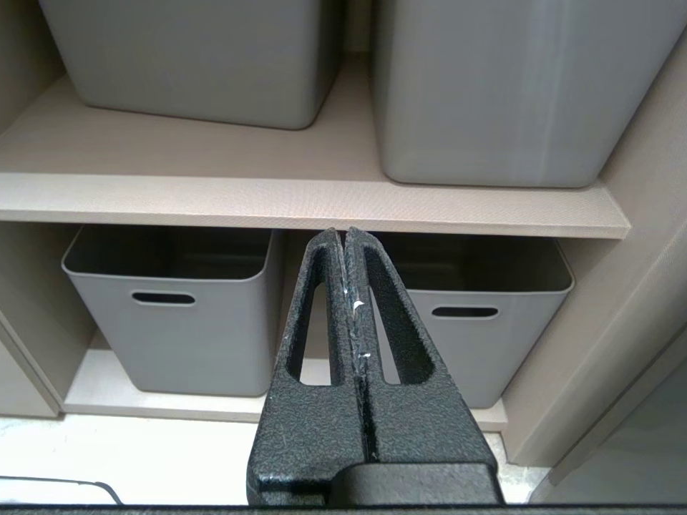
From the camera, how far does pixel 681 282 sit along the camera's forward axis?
1.529 ft

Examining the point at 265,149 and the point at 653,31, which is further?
the point at 265,149

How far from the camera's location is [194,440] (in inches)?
28.62

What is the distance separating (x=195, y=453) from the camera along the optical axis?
0.715 meters

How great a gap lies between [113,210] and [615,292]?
1.771 ft

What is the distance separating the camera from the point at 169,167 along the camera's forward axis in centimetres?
51.0

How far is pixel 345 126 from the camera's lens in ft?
1.957

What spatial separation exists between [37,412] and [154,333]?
290 millimetres

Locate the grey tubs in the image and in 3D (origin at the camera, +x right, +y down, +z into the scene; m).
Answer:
(167,322), at (-0.234, 0.087, 0.594)

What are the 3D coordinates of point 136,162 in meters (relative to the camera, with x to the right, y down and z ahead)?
(-0.240, -0.110, 0.513)

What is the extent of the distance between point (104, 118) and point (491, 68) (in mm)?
474

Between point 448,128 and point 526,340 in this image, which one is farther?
point 526,340

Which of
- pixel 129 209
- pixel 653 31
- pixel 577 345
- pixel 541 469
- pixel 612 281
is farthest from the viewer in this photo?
pixel 541 469

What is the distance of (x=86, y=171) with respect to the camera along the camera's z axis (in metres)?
0.496

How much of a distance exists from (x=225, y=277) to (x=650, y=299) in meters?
0.631

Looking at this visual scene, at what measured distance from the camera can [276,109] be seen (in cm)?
55.9

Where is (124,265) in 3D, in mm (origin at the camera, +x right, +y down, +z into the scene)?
(-332, 11, 671)

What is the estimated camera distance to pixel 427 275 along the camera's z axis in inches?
35.00
